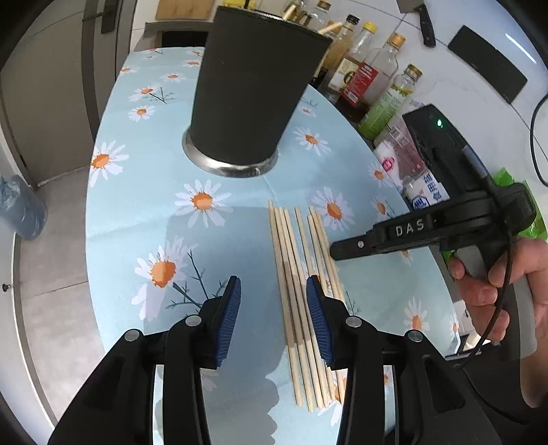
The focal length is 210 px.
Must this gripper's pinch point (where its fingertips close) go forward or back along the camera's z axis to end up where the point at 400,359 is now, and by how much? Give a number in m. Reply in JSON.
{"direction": "back", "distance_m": 0.071}

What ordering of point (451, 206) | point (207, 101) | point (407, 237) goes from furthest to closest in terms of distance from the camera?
1. point (207, 101)
2. point (407, 237)
3. point (451, 206)

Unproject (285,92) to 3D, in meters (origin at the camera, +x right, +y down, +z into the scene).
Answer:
(0.009, -0.116, 0.154)

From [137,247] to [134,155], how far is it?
4.44 inches

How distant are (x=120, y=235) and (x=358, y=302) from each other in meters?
0.233

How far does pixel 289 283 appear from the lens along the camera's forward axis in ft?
0.592

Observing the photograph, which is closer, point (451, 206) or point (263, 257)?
point (451, 206)

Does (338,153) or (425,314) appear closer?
(425,314)

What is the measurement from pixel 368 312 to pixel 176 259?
19.2cm

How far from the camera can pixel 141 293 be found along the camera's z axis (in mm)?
132

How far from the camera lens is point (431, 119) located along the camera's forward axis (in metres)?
0.106

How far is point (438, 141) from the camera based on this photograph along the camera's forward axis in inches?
4.10

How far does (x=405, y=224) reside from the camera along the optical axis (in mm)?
115

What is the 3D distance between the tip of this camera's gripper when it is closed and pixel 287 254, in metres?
0.067

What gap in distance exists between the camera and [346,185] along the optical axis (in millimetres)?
283

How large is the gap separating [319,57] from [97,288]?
260 millimetres

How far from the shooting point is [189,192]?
0.623 feet

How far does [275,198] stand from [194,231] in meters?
0.092

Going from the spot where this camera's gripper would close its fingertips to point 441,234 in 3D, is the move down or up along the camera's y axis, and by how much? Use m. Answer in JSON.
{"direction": "up", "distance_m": 0.032}

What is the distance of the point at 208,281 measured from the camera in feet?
0.517

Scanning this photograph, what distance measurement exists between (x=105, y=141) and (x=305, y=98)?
1.312 ft

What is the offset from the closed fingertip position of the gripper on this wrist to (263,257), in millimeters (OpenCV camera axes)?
(-10, -10, 54)

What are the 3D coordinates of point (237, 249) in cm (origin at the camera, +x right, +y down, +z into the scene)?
(-3.3, 1.7, 18.0)

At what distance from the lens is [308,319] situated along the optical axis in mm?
170

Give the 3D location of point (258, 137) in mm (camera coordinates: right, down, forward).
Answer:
(-16, -89, 193)

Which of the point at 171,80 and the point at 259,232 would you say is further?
the point at 171,80

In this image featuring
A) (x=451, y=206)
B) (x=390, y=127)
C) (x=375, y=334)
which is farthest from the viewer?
(x=390, y=127)
